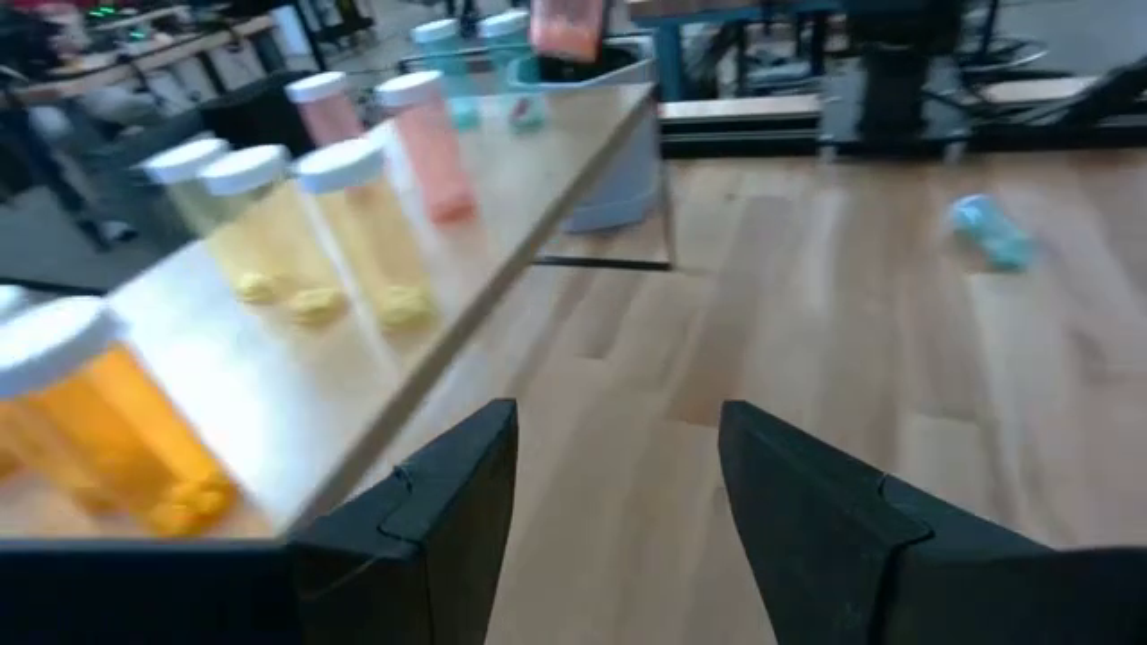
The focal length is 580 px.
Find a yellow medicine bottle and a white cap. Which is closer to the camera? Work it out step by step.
Yellow medicine bottle: pixel (101, 430), depth: about 12.4 cm
White cap: pixel (253, 167), depth: about 18.5 cm
Compare the depths: 12.4 < 18.5
Answer: yellow medicine bottle
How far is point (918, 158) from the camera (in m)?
0.534
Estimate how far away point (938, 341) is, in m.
0.350
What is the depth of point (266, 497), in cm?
15.0
